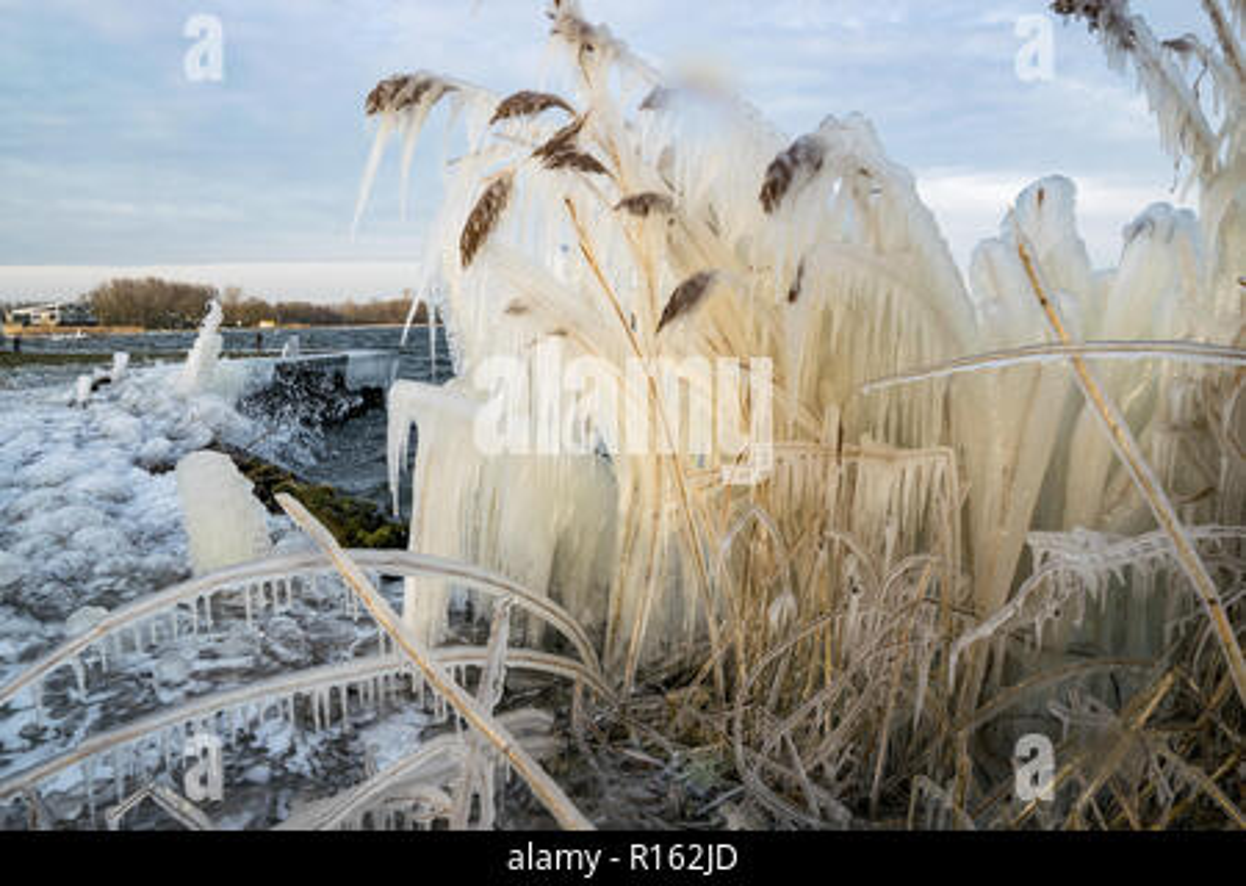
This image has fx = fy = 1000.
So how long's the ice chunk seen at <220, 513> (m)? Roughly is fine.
0.4
